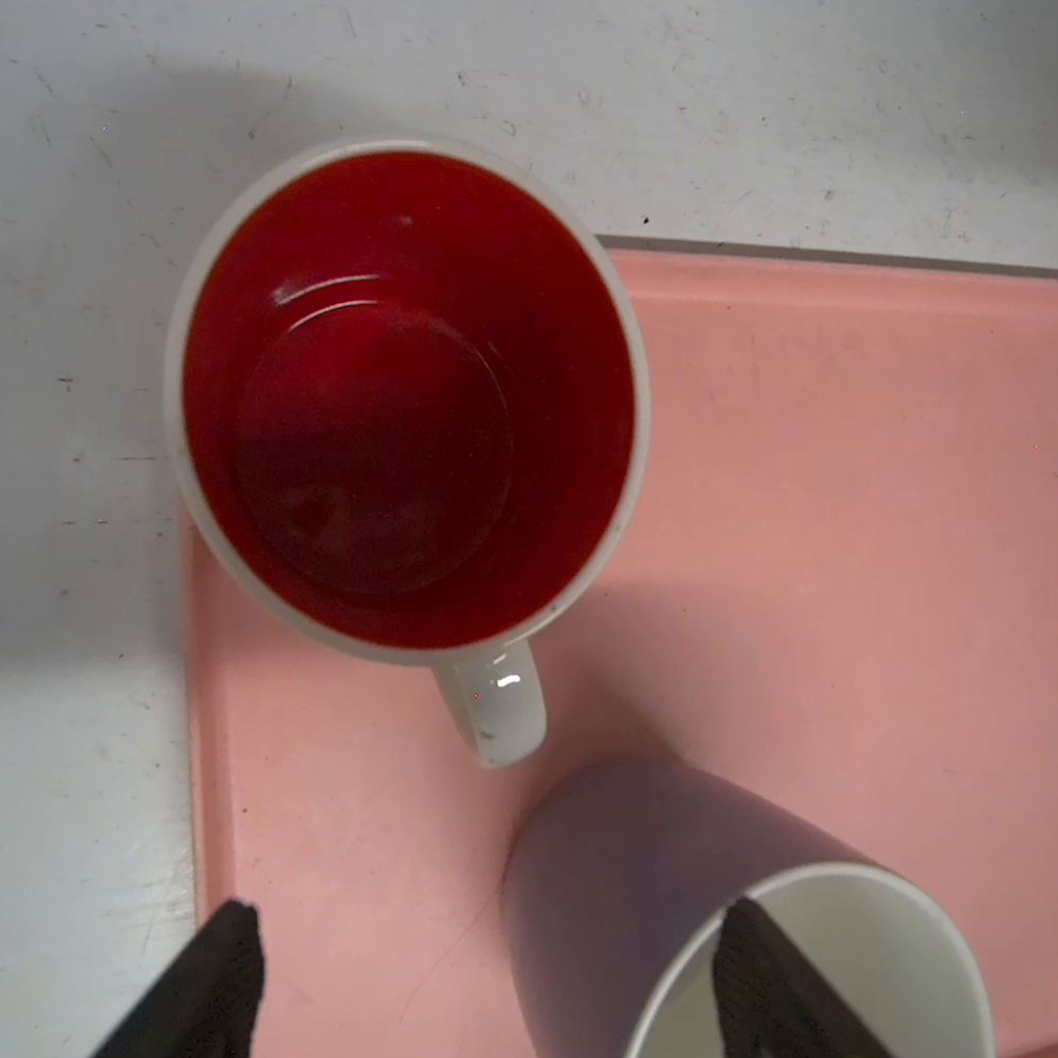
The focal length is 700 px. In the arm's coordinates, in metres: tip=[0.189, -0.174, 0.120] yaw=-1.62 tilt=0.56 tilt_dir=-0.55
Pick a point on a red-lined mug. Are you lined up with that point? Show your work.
Red-lined mug: pixel (406, 396)
Spot straight below the gripper: (374, 729)
Gap right in the picture: about 0.008 m
Gap up in the picture: about 0.086 m
Picture right, in the arm's axes = (cos(yaw), sin(yaw)) = (cos(-1.62), sin(-1.62)) = (-0.049, -0.999)
Picture up, in the arm's axes = (-sin(yaw), cos(yaw)) = (0.999, -0.049)
Move = gap right * picture right + gap up * picture up = 0.008 * (-0.049, -0.999) + 0.086 * (0.999, -0.049) = (0.086, -0.012) m
Goal = tip + move = (0.189, -0.174) + (0.086, -0.012) = (0.275, -0.186) m
Distance to move = sqrt(0.086^2 + (-0.012)^2) = 0.087 m
Lined up (within 0.02 m)? 0.087 >= 0.02, so no
